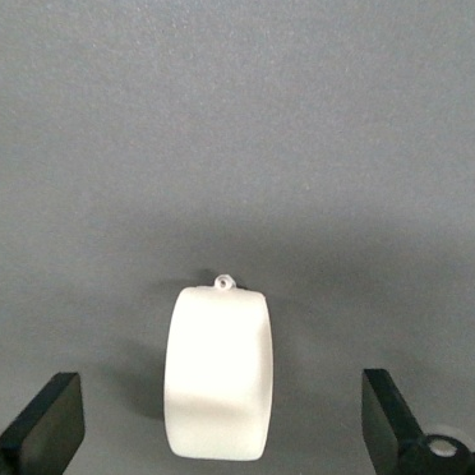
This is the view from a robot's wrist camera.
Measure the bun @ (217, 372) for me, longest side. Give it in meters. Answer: 0.065 meters.
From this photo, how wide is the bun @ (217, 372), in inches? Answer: 1.5 inches.
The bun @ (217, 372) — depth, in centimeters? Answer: 16.7 centimeters.
